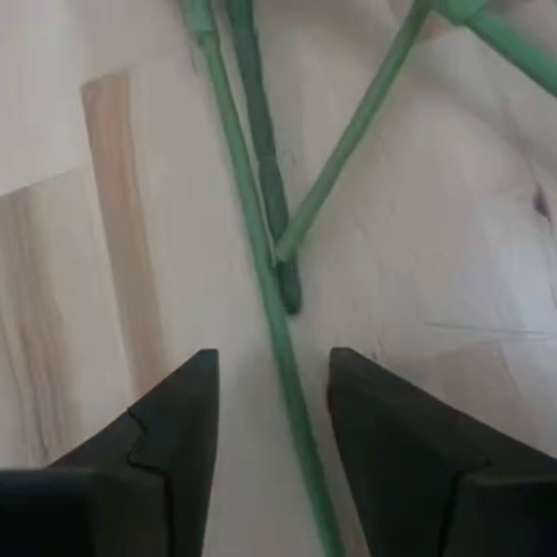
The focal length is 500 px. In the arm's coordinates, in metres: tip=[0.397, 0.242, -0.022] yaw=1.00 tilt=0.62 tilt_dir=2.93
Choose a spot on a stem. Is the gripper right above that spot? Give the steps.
Stem: pixel (265, 279)
Where the gripper would land: (275, 365)
Error right in the image: about -0.001 m
Error up in the image: about 0.017 m
Image right, in the arm's axes = (cos(yaw), sin(yaw)) = (cos(1.00), sin(1.00)) = (0.540, 0.841)
Image up, in the arm's axes = (-sin(yaw), cos(yaw)) = (-0.841, 0.540)
Move = error right * image right + error up * image up = -0.001 * (0.540, 0.841) + 0.017 * (-0.841, 0.540) = (-0.015, 0.008) m
Goal = tip + move = (0.397, 0.242) + (-0.015, 0.008) = (0.382, 0.250) m
Distance to move = sqrt((-0.015)^2 + 0.008^2) = 0.017 m
Lined up (within 0.02 m)? 0.017 < 0.02, so yes
